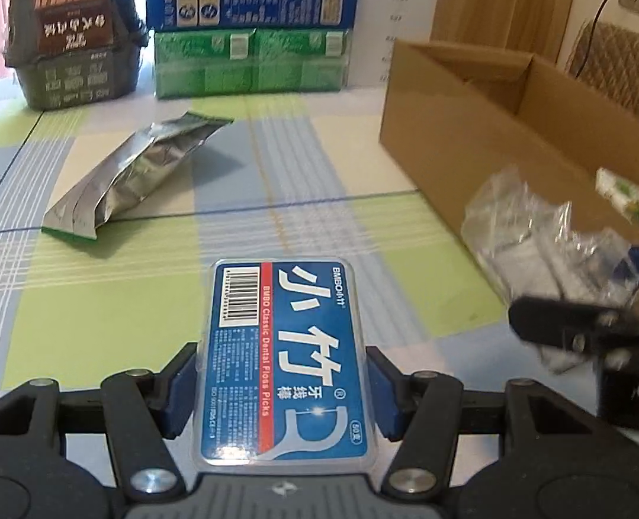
When the point at [495, 314] and the point at [318, 3] are compared by camera distance, the farther is the point at [318, 3].
Between the point at [96, 54] and the point at [74, 386], the one closer to the camera is the point at [74, 386].
The scene depth at the point at [205, 423] is 113 millimetres.
The point at [452, 22] appears at a camera distance of 782 millimetres.
The point at [363, 264] is at a depth of 351 millimetres.
